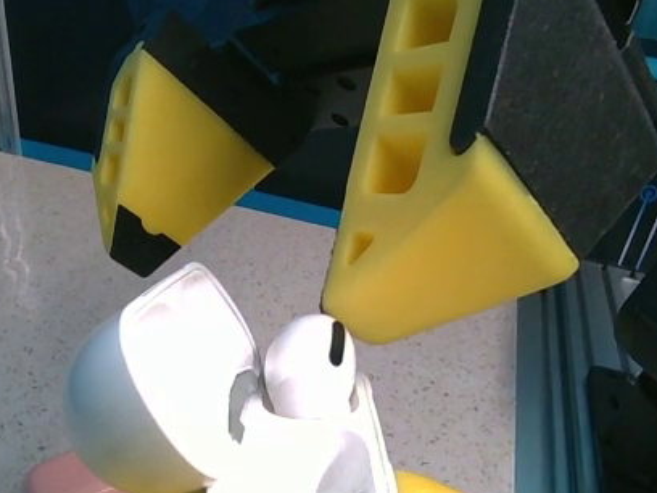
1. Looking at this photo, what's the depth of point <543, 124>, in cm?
9.6 cm
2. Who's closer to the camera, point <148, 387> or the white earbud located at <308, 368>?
Point <148, 387>
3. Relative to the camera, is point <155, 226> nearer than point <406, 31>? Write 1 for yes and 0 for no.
0
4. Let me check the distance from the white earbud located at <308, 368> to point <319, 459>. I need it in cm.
1.9 cm
